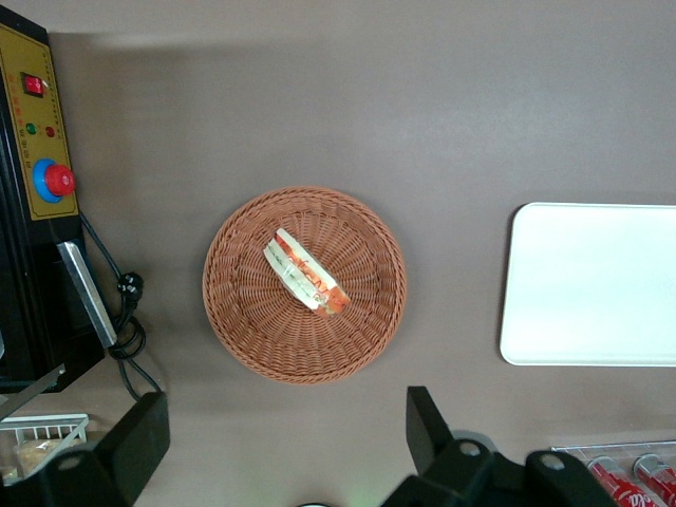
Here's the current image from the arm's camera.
Which is closest to the camera between the spot at pixel x=626, y=64 and the spot at pixel x=612, y=393? Use a full sentence. Of the spot at pixel x=612, y=393 and the spot at pixel x=626, y=64, the one nearer the lens is the spot at pixel x=626, y=64.
Determine the distance from the spot at pixel x=265, y=230 to the spot at pixel x=641, y=270. Use a full sentence. The actual distance between the spot at pixel x=265, y=230 and the spot at pixel x=641, y=270 is close to 59.6cm.
Can you measure the spot at pixel x=574, y=362 to the spot at pixel x=612, y=393? Use a full sentence. distance from the spot at pixel x=574, y=362 to the spot at pixel x=612, y=393 is roughly 9.2cm
Measure how far the spot at pixel x=352, y=32 and the spot at pixel x=82, y=295 are from each other. Use a full sentence. As the crow flies, the spot at pixel x=352, y=32 to the spot at pixel x=82, y=295 is 51.4cm.
depth from camera for the spot at pixel x=352, y=32
Use a full sentence. The spot at pixel x=352, y=32 lies at roughly 57.8cm from the camera.
Is the spot at pixel x=641, y=270 more distant from the camera than 200cm? True or false? False.
